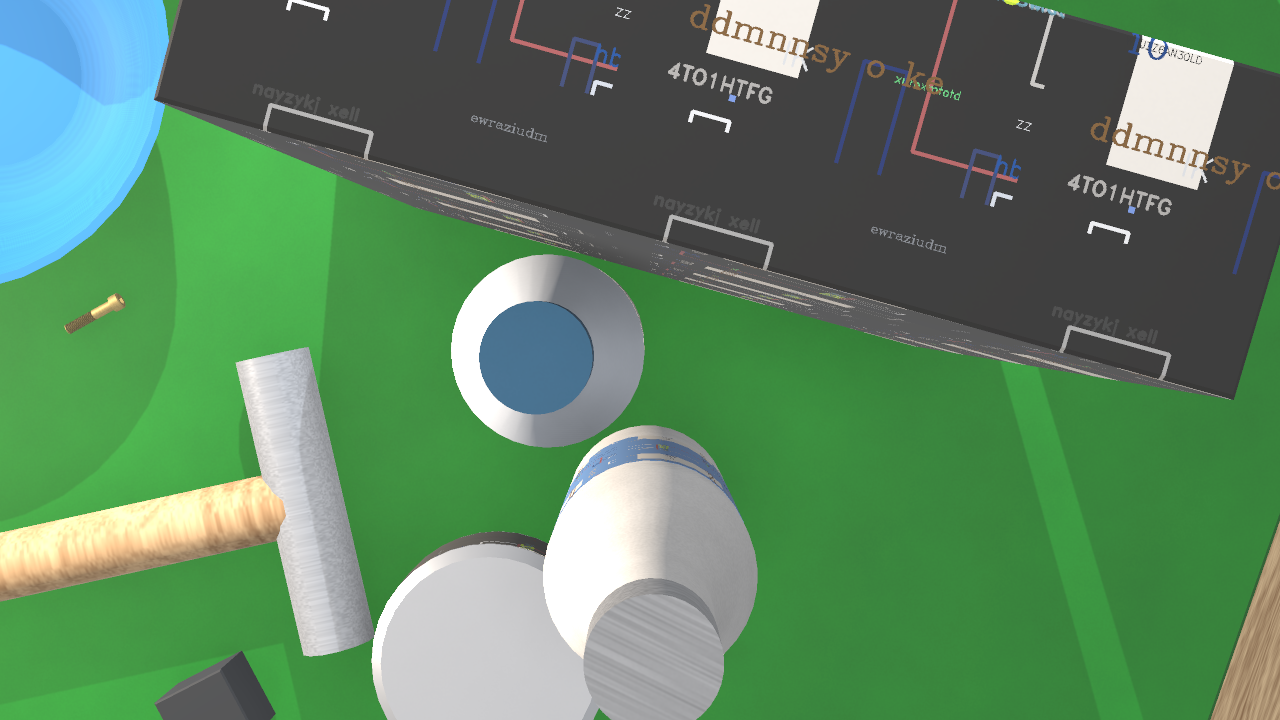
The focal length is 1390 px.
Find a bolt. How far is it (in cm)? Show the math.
Position in the image: (97, 313)
Endpoints: (67, 331), (122, 299)
Apparent size = √((122 - 67)² + (331 - 299)²) = 64 px
True size ≈ 2.5 cm
Depth = focal length × true size / apparent size = 1390 × 2.5 / 64 = 54.3 cm
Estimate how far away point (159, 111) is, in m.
0.473
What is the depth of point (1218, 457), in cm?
52.5
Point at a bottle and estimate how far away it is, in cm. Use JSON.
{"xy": [548, 350], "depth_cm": 36.6}
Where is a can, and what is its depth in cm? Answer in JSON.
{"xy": [477, 638], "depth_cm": 49.2}
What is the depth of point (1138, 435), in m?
0.524
